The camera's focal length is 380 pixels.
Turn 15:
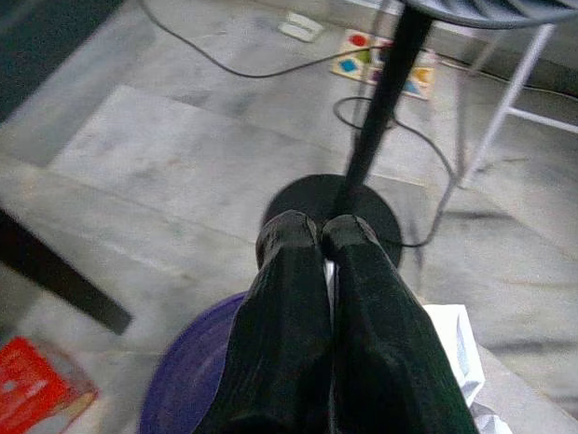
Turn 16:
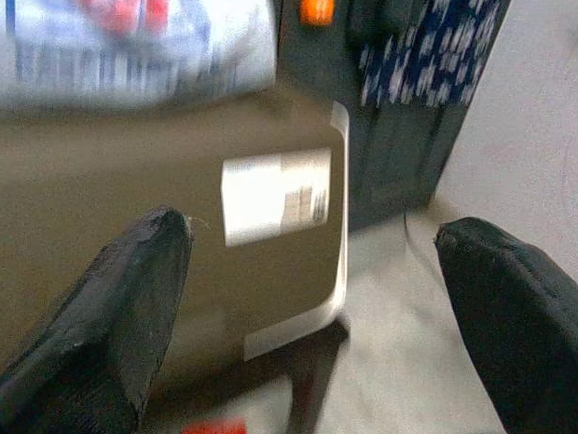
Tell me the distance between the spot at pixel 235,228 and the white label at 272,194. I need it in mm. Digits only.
40
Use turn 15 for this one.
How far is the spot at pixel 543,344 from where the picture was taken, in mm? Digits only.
723
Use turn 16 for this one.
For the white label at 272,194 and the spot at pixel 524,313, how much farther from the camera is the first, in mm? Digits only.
237
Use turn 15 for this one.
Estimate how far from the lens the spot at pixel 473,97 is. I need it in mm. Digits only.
998
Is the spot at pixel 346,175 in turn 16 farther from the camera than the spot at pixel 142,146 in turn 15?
No.
